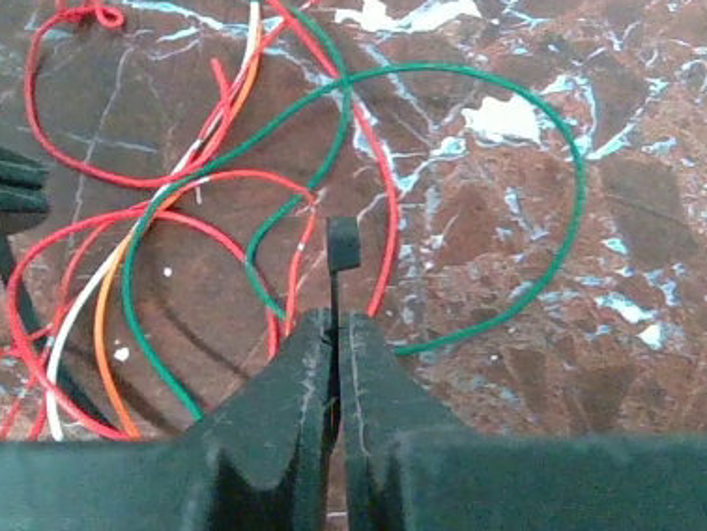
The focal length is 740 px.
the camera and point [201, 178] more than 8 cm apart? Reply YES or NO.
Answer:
YES
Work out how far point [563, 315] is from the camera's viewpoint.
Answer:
18.9 cm
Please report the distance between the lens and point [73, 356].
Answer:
19.3 cm
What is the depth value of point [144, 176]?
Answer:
20.6 cm
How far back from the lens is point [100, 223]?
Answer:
20.2 cm
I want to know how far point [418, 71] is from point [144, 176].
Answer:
8.3 cm
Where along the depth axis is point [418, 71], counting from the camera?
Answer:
21.0 cm
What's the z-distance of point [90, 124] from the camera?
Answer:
21.1 cm
